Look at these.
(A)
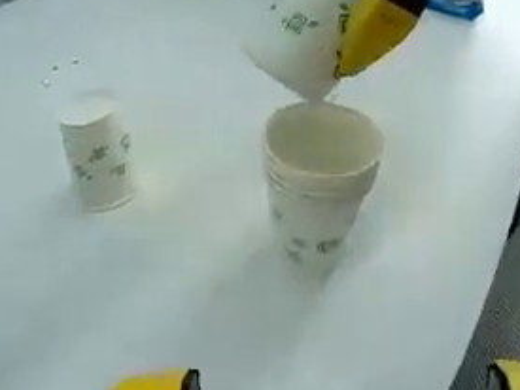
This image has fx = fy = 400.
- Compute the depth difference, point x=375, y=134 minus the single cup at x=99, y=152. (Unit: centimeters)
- around -6.2 cm
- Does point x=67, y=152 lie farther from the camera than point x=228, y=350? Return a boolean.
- true
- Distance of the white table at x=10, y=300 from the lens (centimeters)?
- around 27.0 cm
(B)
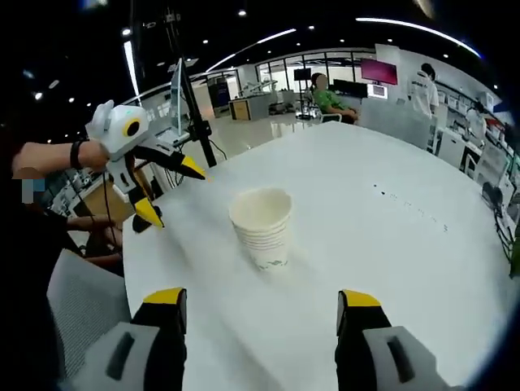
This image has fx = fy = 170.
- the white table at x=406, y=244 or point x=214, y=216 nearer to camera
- the white table at x=406, y=244
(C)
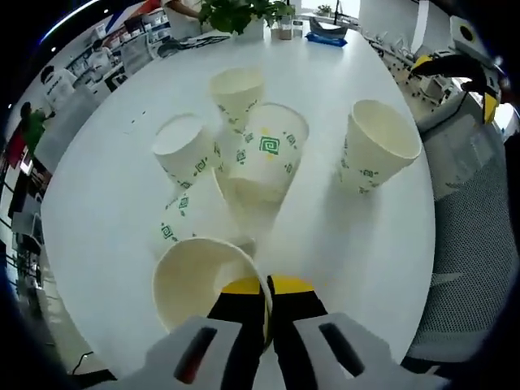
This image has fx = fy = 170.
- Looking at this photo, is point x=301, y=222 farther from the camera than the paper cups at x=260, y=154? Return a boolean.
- true
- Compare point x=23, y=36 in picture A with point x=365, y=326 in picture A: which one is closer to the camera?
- point x=365, y=326 in picture A
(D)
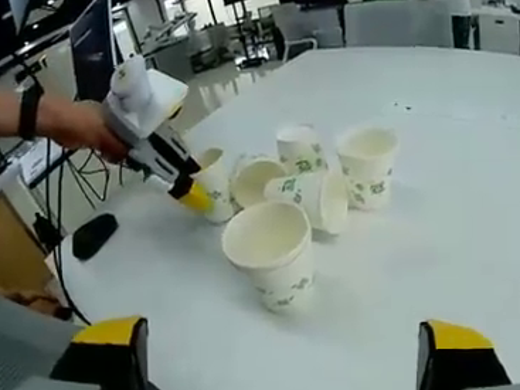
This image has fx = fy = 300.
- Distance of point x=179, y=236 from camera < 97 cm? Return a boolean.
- true
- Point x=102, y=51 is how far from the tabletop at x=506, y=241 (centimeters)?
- around 73.5 cm
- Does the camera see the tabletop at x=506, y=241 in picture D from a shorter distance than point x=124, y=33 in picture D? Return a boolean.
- true
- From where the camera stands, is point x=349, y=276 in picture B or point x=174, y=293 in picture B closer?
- point x=174, y=293 in picture B
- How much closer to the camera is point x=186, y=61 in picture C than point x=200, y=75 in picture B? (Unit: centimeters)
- 400.1 cm
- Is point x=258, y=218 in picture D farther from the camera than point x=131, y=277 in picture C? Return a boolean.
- true
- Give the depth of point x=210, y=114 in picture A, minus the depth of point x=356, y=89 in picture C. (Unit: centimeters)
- 14.4 cm
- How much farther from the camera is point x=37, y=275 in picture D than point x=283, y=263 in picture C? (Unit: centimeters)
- 124.3 cm
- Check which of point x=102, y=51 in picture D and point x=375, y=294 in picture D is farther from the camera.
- point x=102, y=51 in picture D
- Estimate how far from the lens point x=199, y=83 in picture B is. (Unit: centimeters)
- around 462.4 cm
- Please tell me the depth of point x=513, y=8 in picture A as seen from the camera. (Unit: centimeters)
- around 84.3 cm
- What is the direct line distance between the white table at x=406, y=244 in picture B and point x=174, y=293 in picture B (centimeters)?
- around 36.3 cm
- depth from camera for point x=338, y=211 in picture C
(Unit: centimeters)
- around 17.8 cm
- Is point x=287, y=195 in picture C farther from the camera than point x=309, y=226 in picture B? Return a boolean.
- false
